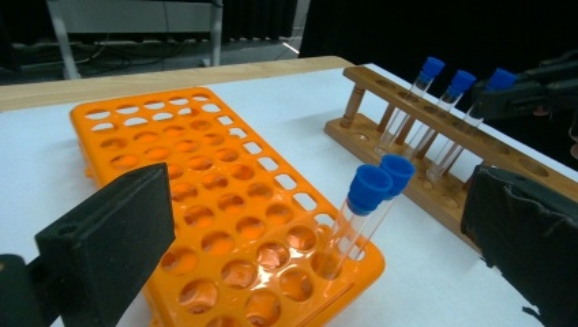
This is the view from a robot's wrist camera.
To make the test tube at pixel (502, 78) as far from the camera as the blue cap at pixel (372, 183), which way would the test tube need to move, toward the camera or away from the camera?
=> toward the camera
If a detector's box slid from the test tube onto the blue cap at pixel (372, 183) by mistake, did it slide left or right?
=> left
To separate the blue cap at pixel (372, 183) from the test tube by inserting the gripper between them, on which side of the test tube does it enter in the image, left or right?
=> left
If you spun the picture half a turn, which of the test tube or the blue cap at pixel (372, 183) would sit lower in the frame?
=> the test tube
